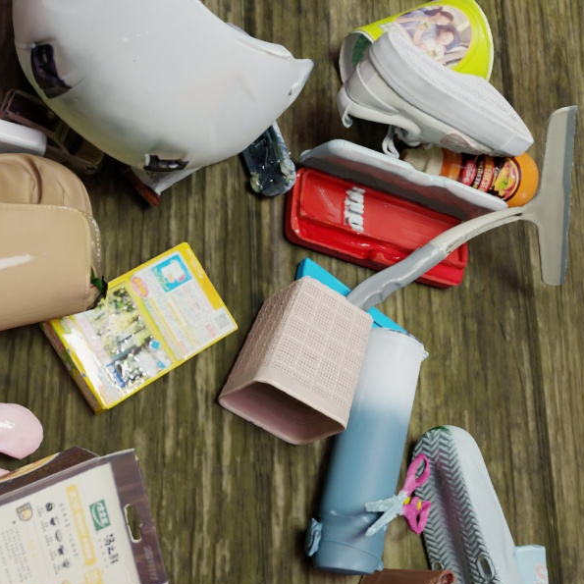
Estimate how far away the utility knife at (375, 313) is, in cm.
85.5
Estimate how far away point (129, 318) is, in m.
0.719
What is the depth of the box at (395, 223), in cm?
85.0
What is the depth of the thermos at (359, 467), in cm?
79.7
